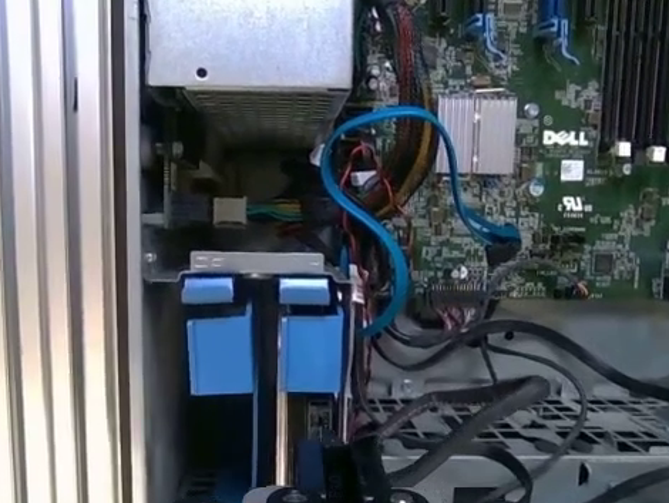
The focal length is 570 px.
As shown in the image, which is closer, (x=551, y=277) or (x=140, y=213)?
(x=140, y=213)

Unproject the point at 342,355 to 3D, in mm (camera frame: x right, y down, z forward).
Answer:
(3, 35, 190)

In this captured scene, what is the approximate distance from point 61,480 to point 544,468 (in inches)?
10.69

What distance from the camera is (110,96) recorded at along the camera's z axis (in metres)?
0.321

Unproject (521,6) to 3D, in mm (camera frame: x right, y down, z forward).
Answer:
(103, -135, 328)

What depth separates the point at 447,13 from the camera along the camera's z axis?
12.64 inches

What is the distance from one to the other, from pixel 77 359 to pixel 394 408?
7.42 inches

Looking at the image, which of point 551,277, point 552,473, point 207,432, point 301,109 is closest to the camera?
point 301,109

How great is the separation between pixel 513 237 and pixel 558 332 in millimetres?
70

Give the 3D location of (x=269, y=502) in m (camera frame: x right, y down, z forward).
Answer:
(-0.013, 0.050, 0.108)

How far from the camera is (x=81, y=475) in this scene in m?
0.322

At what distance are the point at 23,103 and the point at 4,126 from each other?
0.055 ft

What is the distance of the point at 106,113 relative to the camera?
1.053 feet

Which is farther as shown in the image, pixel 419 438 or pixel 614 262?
pixel 614 262

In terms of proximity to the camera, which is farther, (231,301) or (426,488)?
(426,488)

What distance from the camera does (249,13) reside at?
0.562 feet

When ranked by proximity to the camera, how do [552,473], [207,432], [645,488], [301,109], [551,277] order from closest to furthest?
[301,109]
[645,488]
[552,473]
[207,432]
[551,277]

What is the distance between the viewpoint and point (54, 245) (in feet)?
1.036

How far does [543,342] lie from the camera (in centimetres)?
35.3

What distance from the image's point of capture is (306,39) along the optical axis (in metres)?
0.174

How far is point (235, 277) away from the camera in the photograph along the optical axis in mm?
188

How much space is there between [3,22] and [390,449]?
0.310m

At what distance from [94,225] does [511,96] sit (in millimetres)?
247
